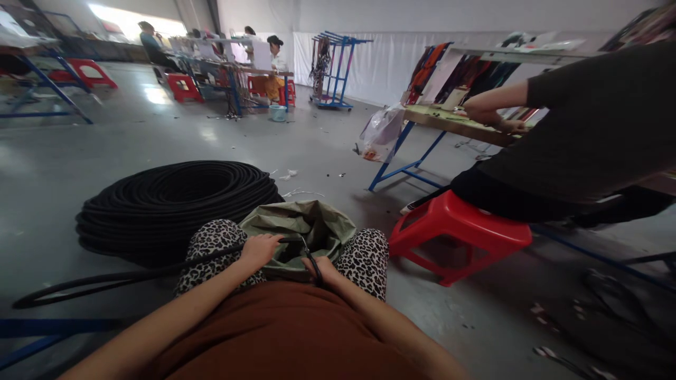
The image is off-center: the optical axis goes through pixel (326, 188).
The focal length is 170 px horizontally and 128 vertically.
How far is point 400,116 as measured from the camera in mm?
889

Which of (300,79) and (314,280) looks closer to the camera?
(314,280)

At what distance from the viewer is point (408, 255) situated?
882 millimetres

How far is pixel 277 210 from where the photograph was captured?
2.676 feet

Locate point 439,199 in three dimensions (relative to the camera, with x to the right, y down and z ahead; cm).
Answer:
(51.7, 6.5, 76.1)

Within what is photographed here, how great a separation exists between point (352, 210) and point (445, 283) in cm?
70.8

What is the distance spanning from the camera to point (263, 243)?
39.7 centimetres

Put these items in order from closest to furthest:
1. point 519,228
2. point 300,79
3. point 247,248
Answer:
point 247,248 → point 519,228 → point 300,79

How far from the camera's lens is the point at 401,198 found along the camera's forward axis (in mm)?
1402

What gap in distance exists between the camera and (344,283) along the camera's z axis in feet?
1.21

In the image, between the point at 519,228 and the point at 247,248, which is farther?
the point at 519,228

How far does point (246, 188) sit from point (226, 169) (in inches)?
8.44

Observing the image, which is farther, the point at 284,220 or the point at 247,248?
the point at 284,220

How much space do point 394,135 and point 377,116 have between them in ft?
0.73

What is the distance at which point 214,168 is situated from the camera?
91.5 cm

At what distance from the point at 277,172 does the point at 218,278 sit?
123.2 centimetres

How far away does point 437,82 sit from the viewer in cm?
105.3

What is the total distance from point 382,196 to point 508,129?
87.6cm

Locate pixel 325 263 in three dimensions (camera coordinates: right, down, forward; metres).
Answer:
(-0.002, 0.253, 0.424)

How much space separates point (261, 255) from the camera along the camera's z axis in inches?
14.78

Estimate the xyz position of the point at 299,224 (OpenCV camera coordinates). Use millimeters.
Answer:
(-134, 235, 827)

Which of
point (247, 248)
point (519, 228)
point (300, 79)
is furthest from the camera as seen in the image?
point (300, 79)

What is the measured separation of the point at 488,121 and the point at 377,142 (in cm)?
54.3
